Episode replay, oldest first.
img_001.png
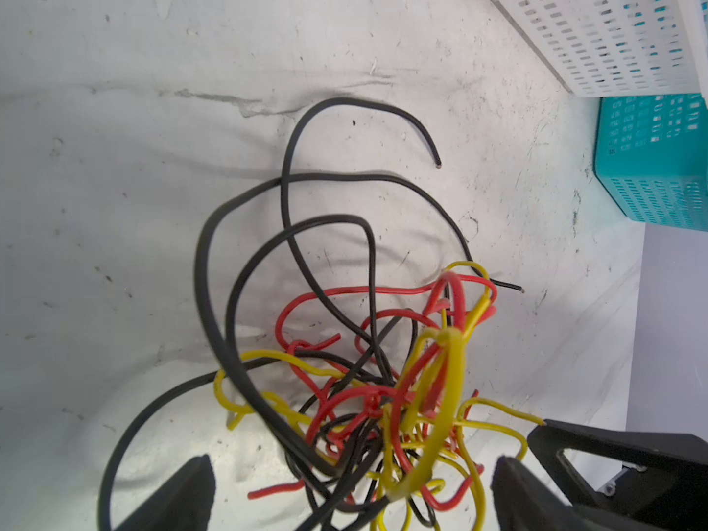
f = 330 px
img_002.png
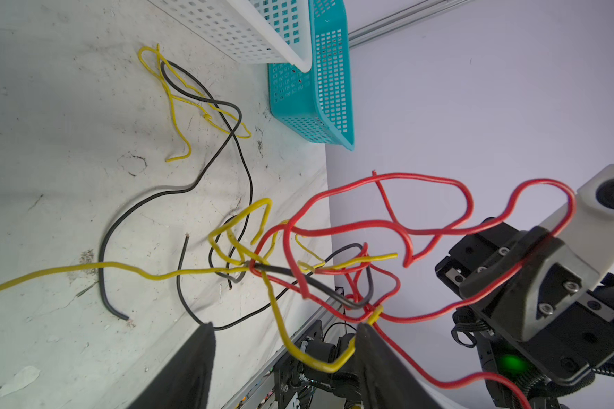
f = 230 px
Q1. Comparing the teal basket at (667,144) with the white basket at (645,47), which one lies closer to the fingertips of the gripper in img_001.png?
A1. The white basket

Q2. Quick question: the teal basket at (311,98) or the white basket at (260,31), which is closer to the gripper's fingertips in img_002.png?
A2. The white basket

